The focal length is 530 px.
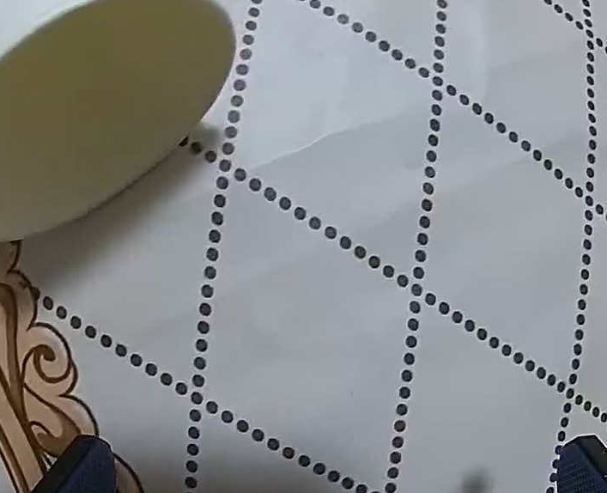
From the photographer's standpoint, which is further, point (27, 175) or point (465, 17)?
point (465, 17)

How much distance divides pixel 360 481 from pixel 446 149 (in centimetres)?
9.9

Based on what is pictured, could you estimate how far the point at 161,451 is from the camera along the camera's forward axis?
0.133 meters

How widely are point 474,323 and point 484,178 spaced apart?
0.043 m

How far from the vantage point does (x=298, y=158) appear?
0.470 feet

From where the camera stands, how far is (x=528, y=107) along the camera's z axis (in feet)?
0.501

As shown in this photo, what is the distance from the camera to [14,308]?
0.131m

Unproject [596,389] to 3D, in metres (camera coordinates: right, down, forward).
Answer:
(0.095, 0.045, 0.149)

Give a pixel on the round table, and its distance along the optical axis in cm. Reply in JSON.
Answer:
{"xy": [425, 218], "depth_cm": 14.6}

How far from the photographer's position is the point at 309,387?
139 mm

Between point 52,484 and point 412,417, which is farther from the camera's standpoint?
point 412,417

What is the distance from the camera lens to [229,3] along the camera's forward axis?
0.473 ft

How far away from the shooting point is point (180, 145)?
0.459ft

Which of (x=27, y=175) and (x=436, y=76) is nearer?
(x=27, y=175)

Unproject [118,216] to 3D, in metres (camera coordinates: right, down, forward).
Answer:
(-0.050, -0.008, 0.137)

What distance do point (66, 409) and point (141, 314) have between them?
35 mm

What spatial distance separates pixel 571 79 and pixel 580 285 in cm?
6.9

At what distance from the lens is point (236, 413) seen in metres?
0.137
